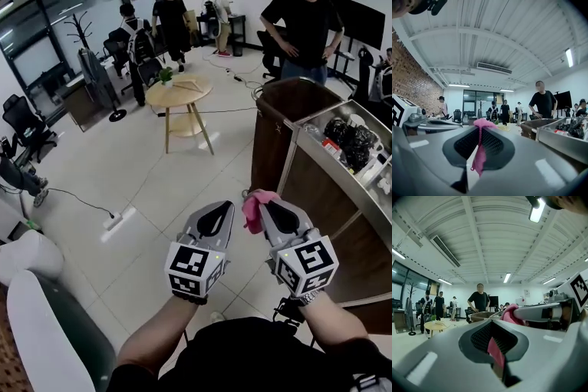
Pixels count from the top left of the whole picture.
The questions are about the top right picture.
Q1. How far off is the surface at column 453, row 132 from the surface at column 478, row 129? Tell me briefly.
A1. Best guess: 4.8 cm.

Q2. I'd like the distance from the camera to the surface at column 474, row 131. Tell me briefly.
A2. 9.7 cm.

Q3. What's the camera depth reading for the surface at column 469, row 137? Answer in a sentence.
A3. I'd estimate 8.2 cm.

Q4. For this image, determine the depth of the surface at column 491, row 131. Tell me briefly.
A4. Roughly 9.4 cm from the viewpoint.

Q5. Give the depth of the surface at column 478, row 129 relative to the camera. Answer in a sentence.
A5. The camera is 10.7 cm from the surface at column 478, row 129.

Q6. Is the surface at column 486, row 129 less than 20 cm from the camera? Return a boolean.
A6. true

Q7. Report the point-to-point distance between the surface at column 486, row 129 and the surface at column 469, row 137. Answer in a sentence.
A7. I'd say 3.4 cm.

